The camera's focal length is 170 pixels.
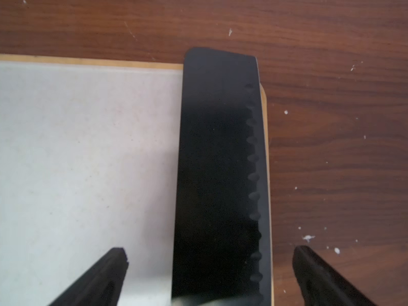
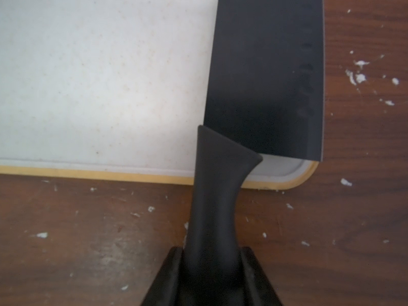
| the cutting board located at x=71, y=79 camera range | 11.3 centimeters |
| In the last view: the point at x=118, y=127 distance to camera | 11.0 centimeters |
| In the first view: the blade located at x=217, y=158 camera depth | 12.4 centimeters |
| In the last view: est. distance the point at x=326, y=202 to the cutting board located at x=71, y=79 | 18.2 centimeters |
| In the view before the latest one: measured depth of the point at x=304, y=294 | 8.1 centimeters |
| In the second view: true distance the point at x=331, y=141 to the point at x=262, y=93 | 5.8 centimeters |
